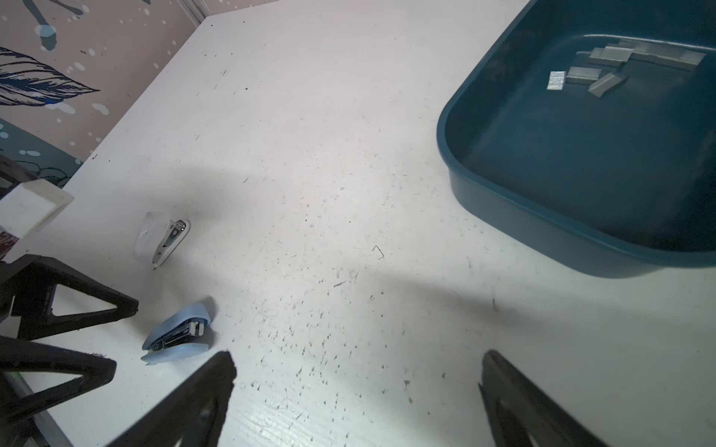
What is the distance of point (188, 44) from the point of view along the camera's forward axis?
0.596 m

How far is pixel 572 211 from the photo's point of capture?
188 mm

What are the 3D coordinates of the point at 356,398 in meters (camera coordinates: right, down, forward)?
(0.000, 0.120, 0.180)

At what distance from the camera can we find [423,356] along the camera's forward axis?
179 mm

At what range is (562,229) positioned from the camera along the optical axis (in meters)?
0.129

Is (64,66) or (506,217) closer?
(506,217)

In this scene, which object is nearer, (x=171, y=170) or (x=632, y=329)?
(x=632, y=329)

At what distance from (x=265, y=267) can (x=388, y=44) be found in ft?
1.063

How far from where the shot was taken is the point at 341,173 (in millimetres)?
276

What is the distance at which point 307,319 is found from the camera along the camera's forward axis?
0.708ft

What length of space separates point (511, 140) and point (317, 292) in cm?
21.6

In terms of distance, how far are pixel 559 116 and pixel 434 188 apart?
0.124 metres

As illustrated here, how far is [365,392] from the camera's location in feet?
0.590

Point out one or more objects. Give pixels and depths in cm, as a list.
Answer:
- white stapler (160, 239): 28.8 cm
- staples (584, 74): 22.7 cm

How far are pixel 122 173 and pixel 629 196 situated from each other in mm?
645

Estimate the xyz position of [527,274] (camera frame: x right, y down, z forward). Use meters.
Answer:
(0.122, 0.037, 0.180)

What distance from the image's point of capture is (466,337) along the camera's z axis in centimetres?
17.5

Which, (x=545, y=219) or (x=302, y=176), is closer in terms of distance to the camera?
(x=545, y=219)
